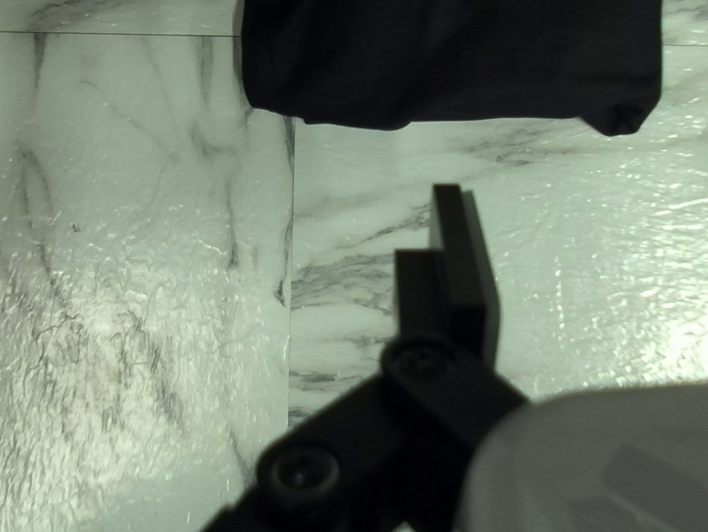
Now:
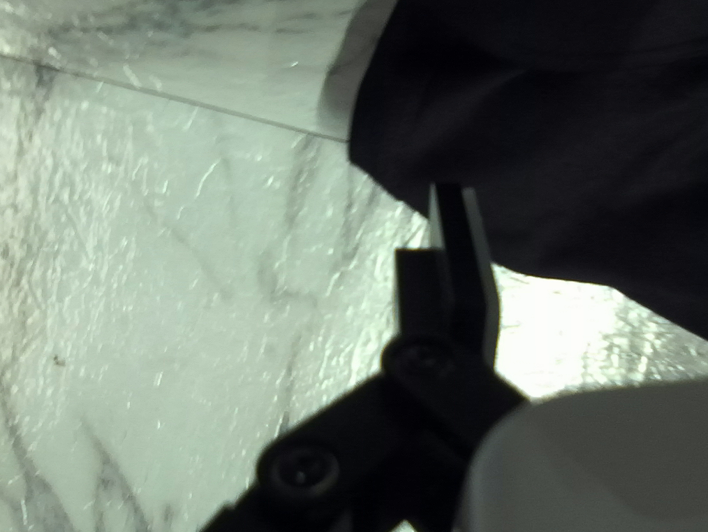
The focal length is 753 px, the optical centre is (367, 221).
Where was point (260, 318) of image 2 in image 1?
[199, 171]
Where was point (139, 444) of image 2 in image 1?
[138, 283]
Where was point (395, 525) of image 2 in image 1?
on the gripper
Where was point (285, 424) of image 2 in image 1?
[236, 250]
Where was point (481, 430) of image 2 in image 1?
on the gripper
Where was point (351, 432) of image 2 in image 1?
on the gripper
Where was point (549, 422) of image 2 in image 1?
on the gripper
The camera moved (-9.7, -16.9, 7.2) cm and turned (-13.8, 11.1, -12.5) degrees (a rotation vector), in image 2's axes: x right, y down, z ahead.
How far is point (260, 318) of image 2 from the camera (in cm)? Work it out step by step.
Match in image 1: (199, 171)
Lens distortion: small
Corrected for the turn = (199, 171) rotated by (13.8, -11.1, 12.5) degrees = (62, -85)
Disparity in y = -85 - 318 = -403 px
Pixels from centre = -85 - 221 = -306 px
Depth = (focal length · move down - pixels from centre · move ahead) / disparity = (753 · (-16.9) - (-306) · 7.2) / (-403) = (-12725.7 - (-2203.2)) / (-403) = -10522.5 / (-403) = 26.1 cm
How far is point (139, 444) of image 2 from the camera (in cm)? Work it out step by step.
Match in image 1: (138, 283)
Lens distortion: small
Corrected for the turn = (138, 283) rotated by (13.8, -11.1, 12.5) degrees = (-27, 25)
Disparity in y = 25 - 444 = -419 px
Pixels from centre = 25 - 221 = -196 px
Depth = (focal length · move down - pixels from centre · move ahead) / disparity = (753 · (-16.9) - (-196) · 7.2) / (-419) = (-12725.7 - (-1411.2)) / (-419) = -11314.5 / (-419) = 27.0 cm
